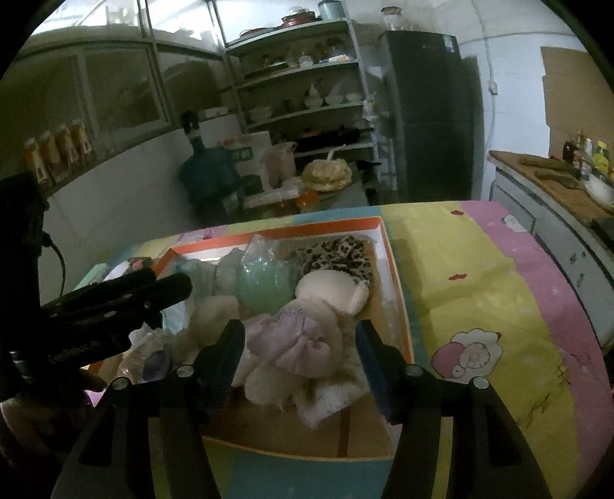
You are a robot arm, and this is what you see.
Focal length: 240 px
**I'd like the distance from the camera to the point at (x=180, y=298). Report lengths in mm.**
139 millimetres.

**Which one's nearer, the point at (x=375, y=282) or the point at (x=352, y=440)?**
The point at (x=352, y=440).

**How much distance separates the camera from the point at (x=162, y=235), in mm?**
821 millimetres.

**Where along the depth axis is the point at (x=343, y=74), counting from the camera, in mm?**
1449 millimetres.

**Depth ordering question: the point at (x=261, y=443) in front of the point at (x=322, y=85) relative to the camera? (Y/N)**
Y.

